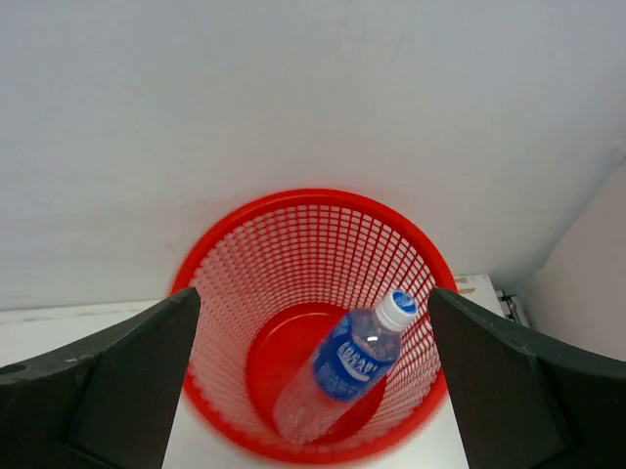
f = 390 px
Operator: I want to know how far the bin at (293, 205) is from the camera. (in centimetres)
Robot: 38.7 centimetres
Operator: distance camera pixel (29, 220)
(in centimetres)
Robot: 38.9 centimetres
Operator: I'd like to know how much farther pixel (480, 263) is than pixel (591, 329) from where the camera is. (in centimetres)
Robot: 8.2 centimetres
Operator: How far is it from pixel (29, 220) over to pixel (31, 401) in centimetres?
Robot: 41.1 centimetres
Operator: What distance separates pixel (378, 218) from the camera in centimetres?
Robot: 38.5 centimetres
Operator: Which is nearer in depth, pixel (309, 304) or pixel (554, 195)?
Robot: pixel (554, 195)
